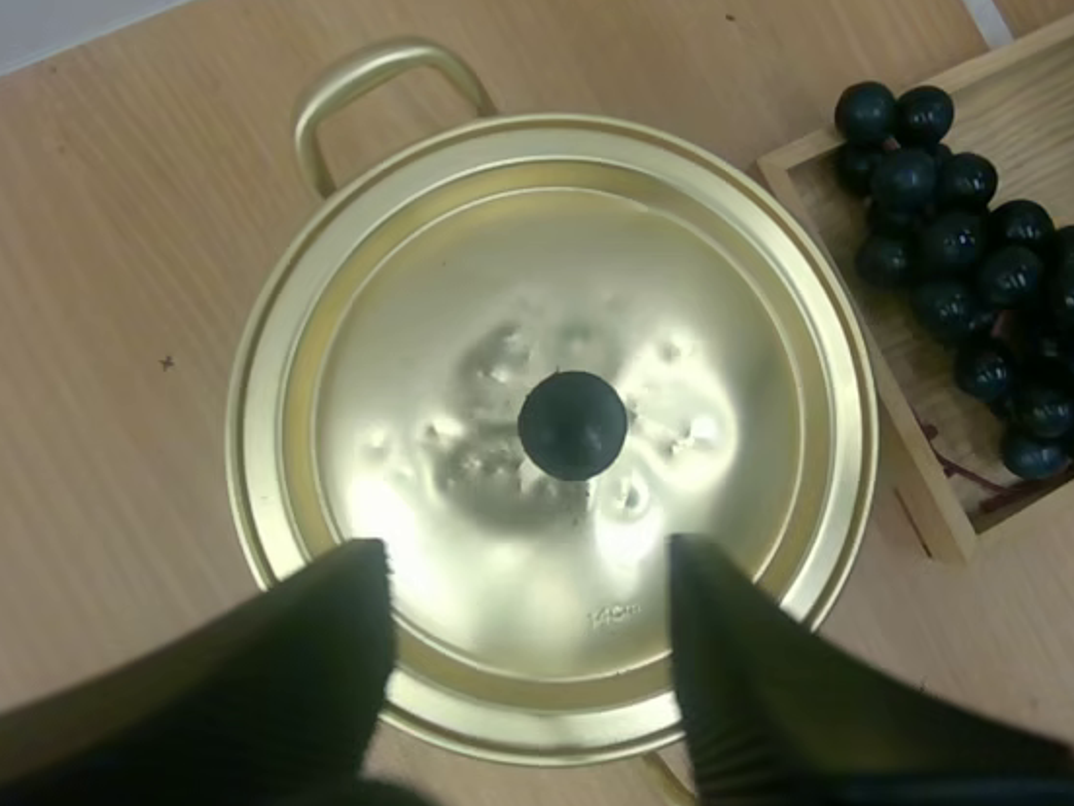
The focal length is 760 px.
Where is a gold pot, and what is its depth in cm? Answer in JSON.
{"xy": [520, 250], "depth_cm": 20.7}
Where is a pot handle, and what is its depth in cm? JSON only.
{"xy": [353, 76], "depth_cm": 18.4}
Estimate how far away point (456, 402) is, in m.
0.20
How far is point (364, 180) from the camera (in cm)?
19.6
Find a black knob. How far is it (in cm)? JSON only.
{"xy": [572, 417], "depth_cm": 17.4}
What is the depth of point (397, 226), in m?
0.20
